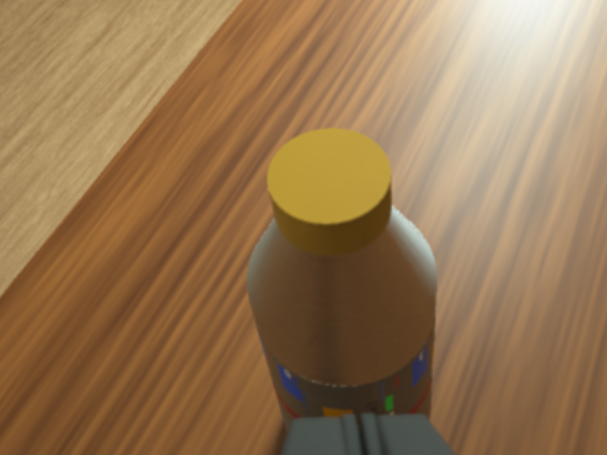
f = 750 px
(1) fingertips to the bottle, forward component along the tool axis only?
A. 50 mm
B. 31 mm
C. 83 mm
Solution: C.
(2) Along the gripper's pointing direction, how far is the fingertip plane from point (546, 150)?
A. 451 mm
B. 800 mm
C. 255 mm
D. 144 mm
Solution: C.
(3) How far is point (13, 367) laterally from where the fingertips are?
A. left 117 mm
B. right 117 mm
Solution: A.
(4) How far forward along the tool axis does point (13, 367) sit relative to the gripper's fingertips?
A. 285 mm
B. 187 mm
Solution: B.
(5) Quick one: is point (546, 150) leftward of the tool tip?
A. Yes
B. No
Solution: B.
